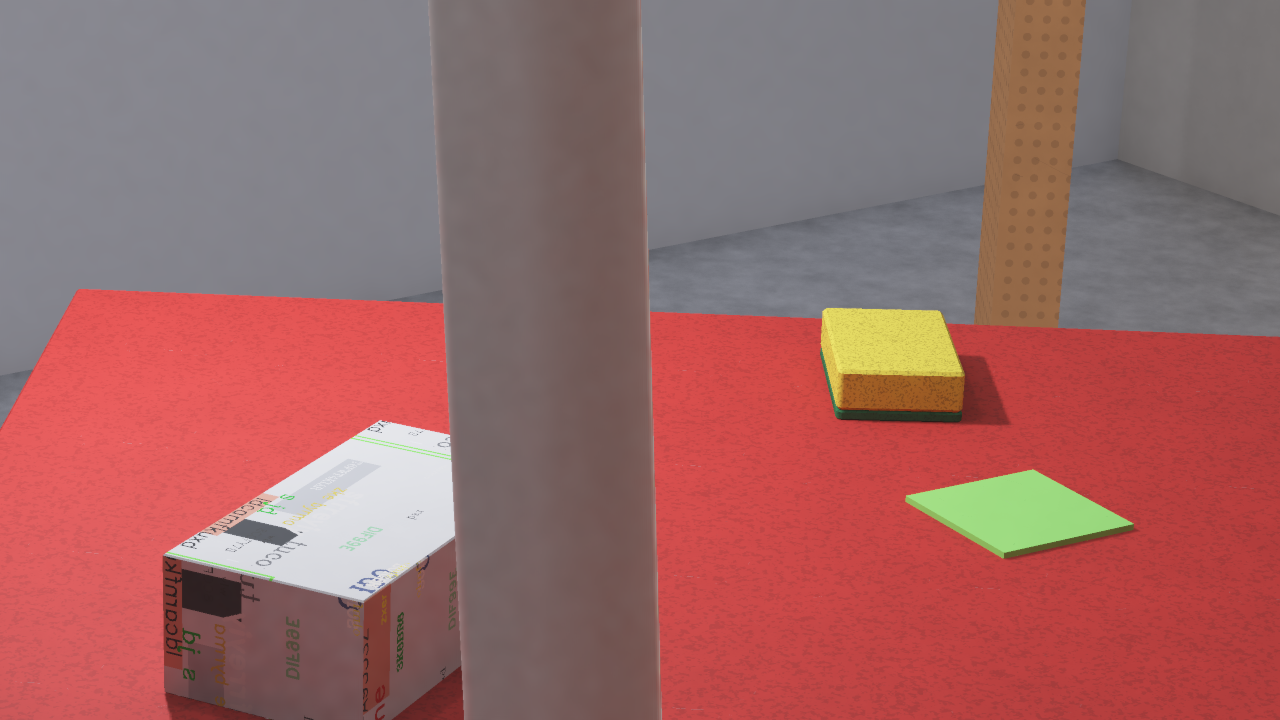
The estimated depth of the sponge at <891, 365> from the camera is 190 cm.
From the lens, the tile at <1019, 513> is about 177 cm away.
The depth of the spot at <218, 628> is 150 cm.
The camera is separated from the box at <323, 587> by 147 cm.
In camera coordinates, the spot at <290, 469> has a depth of 180 cm.
